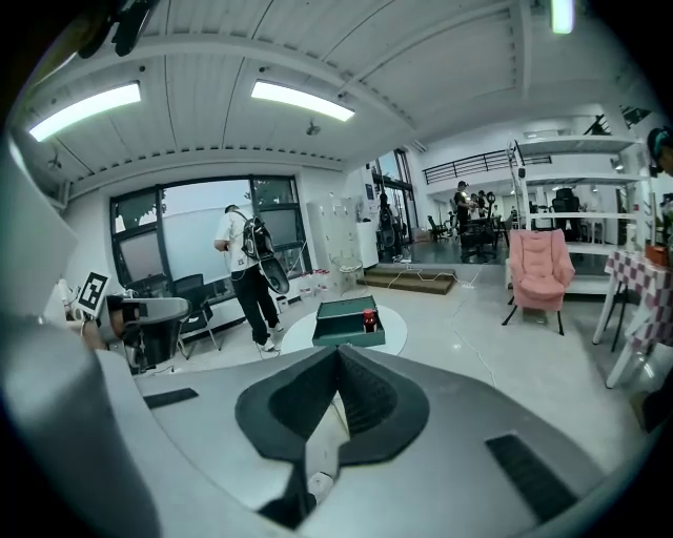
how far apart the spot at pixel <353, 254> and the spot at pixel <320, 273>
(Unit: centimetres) 89.9 centimetres
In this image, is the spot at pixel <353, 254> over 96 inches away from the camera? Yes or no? Yes
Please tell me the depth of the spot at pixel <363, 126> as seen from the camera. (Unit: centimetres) 224.7 centimetres
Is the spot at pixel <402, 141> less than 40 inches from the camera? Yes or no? No
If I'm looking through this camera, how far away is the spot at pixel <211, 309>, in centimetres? 213.6 centimetres
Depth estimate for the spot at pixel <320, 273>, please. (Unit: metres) 2.918 metres
